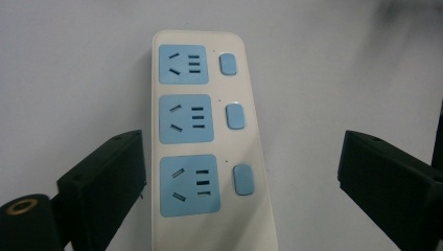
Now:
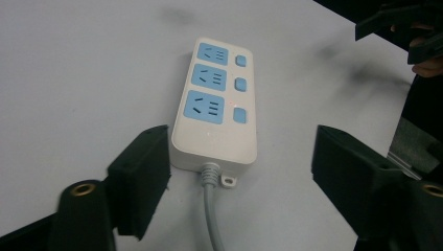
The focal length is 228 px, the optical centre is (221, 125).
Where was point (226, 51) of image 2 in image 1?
[202, 51]
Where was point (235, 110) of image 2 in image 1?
[235, 172]
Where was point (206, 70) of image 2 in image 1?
[178, 105]
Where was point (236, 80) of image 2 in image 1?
[227, 109]
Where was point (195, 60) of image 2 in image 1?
[158, 88]
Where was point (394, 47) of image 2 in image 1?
out of view
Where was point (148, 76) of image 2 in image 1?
[97, 121]
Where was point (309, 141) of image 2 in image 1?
[336, 160]
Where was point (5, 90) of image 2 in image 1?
out of view
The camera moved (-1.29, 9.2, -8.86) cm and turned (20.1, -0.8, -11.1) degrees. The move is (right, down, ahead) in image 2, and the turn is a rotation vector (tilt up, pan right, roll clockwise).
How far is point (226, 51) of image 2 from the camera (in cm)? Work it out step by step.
In image 1: (202, 51)
Lens distortion: small
With the camera's turn undone = (202, 51) rotated by (-20.1, 0.8, 11.1) degrees = (212, 131)
Shift in y = 131 - 51 = 80 px
Pixels from centre = 131 - 125 = 6 px
Depth = (focal length * move down - pixels from centre * move ahead) / shift = (228 * 9.2 - 6 * (-8.86)) / 80 = (2097.6 - (-53.16)) / 80 = 2150.76 / 80 = 26.9 cm
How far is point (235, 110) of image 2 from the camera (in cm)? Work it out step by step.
In image 1: (235, 172)
Lens distortion: small
With the camera's turn undone = (235, 172) rotated by (-20.1, 0.8, 11.1) degrees = (221, 268)
Shift in y = 268 - 110 = 158 px
Pixels from centre = 268 - 125 = 143 px
Depth = (focal length * move down - pixels from centre * move ahead) / shift = (228 * 9.2 - 143 * (-8.86)) / 158 = (2097.6 - (-1266.98)) / 158 = 3364.58 / 158 = 21.3 cm
